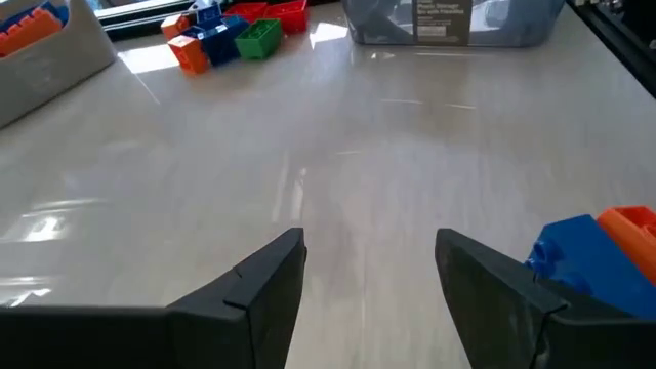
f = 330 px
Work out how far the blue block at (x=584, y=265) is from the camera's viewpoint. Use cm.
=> around 12.2cm
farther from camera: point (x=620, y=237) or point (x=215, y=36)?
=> point (x=215, y=36)
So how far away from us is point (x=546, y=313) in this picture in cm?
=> around 5.6cm
